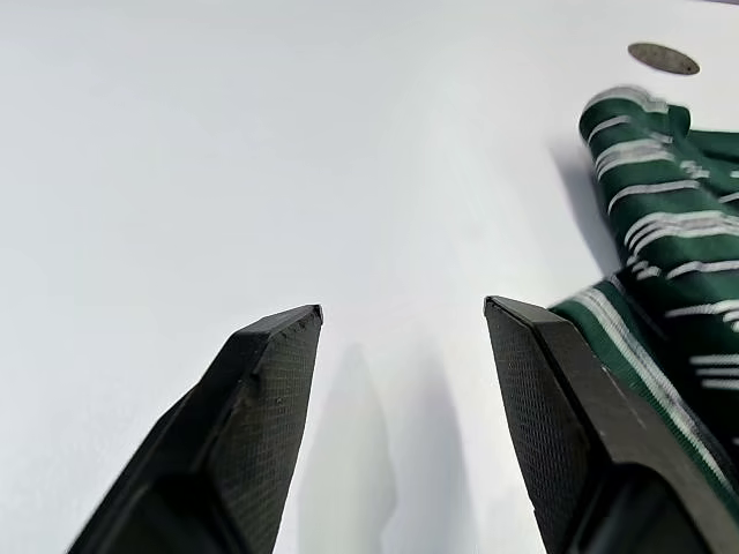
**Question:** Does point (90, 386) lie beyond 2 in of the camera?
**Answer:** yes

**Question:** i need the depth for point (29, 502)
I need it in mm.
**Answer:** 115 mm

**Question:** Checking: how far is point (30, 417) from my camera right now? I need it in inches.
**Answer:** 5.1 in

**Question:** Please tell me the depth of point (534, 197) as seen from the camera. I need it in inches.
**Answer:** 7.8 in

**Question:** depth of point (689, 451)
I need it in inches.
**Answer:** 4.9 in

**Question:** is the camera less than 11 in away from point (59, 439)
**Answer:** yes

